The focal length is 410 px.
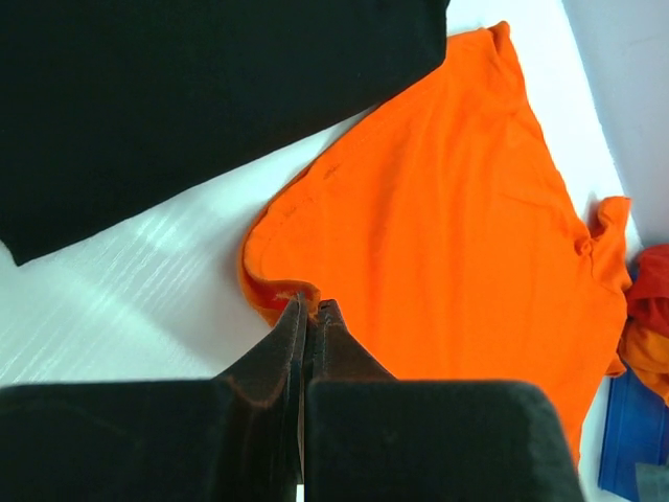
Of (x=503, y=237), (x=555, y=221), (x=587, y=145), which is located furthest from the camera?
(x=587, y=145)

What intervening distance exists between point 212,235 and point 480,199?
25.2 centimetres

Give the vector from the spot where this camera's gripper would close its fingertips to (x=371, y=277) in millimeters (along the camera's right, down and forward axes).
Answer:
(31, -3, 145)

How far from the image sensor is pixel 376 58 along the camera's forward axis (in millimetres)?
235

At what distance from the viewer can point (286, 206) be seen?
0.822 ft

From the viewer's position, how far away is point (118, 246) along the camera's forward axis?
7.65 inches

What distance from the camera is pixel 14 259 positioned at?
155 millimetres

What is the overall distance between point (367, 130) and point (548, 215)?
28.0 centimetres

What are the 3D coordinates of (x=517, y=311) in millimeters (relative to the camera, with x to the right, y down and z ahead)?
(190, 58, 429)

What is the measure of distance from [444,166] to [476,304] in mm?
131

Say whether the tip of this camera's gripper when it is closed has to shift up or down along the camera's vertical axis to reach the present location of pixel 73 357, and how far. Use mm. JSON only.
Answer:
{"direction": "down", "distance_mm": 27}

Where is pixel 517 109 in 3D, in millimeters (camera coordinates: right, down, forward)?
(177, -144, 399)

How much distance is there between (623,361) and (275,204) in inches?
24.66

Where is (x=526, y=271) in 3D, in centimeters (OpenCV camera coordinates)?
(20.3, 1.6, 43.7)

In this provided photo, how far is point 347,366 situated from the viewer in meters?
0.08

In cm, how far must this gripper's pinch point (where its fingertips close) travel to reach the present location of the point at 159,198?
8.8

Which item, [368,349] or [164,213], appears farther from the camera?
[368,349]

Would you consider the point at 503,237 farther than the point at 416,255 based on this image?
Yes

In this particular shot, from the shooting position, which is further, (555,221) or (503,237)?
(555,221)

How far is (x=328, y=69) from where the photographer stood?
214mm

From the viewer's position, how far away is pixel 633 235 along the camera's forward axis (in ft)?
2.21

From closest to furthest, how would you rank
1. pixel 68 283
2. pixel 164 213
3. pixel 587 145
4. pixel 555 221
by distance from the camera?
1. pixel 68 283
2. pixel 164 213
3. pixel 555 221
4. pixel 587 145

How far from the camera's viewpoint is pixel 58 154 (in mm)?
147

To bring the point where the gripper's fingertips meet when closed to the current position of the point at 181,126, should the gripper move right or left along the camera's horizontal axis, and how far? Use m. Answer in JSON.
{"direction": "left", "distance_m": 0.059}

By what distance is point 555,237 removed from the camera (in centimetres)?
47.6

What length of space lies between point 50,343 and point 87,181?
7.7cm

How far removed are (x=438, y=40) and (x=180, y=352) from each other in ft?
0.83
